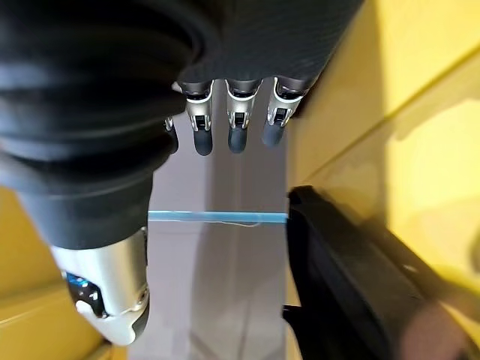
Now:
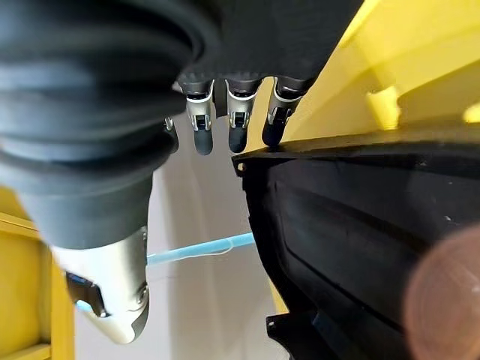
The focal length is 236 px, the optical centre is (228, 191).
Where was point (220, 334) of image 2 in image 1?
[232, 289]
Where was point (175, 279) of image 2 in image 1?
[205, 237]
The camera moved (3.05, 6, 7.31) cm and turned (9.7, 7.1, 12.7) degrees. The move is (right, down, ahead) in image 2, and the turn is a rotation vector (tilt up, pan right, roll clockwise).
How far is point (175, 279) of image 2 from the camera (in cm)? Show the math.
Same point in image 1: (205, 237)
Lens distortion: small
Corrected for the turn = (205, 237) rotated by (-9.7, -7.1, -12.7) degrees = (189, 289)
Disparity in x = 189 − 175 = 14 px
Pixels from centre = 189 − 228 = -39 px
Depth = (focal length × move right − pixels from centre × move ahead) ÷ disparity = (236 × 3.05 − (-39) × 7.31) ÷ 14 = (719.8 − (-285.09)) ÷ 14 = 1004.89 ÷ 14 = 71.8 cm
